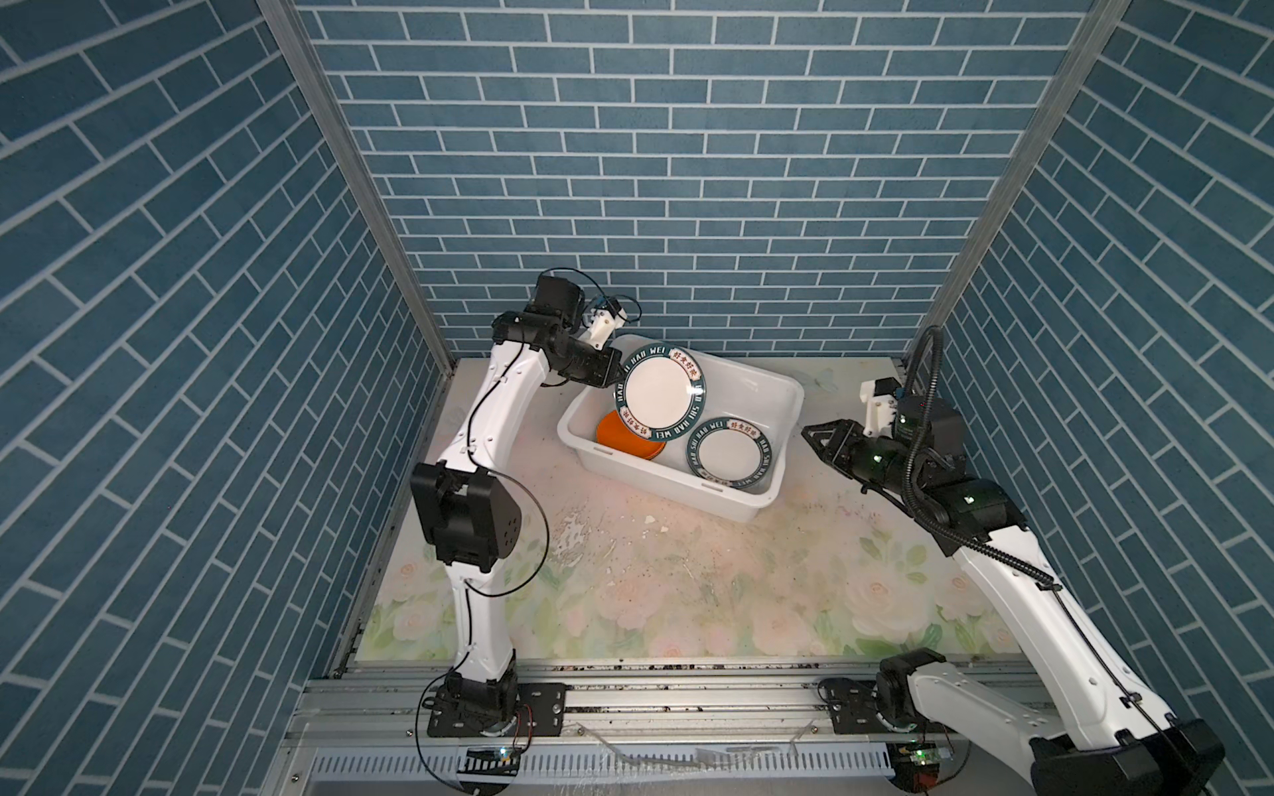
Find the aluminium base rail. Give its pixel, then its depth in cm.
(613, 704), 76.5 cm
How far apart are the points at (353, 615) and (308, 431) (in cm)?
35.6
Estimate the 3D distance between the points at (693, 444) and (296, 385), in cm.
70.8
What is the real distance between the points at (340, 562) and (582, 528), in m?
0.421
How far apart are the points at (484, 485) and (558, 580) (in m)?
0.443
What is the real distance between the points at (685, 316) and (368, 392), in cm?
68.7
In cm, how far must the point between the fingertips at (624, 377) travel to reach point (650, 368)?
5.1
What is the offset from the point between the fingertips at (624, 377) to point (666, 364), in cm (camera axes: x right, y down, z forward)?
7.6, -2.5, 3.5
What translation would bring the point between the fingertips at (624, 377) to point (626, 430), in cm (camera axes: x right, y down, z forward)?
0.4, 9.6, -0.1
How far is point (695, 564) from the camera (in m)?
0.904
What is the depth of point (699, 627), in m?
0.838
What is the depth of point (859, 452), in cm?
64.1
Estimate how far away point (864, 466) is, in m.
0.631
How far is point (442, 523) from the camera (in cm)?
53.6
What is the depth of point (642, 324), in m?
1.186
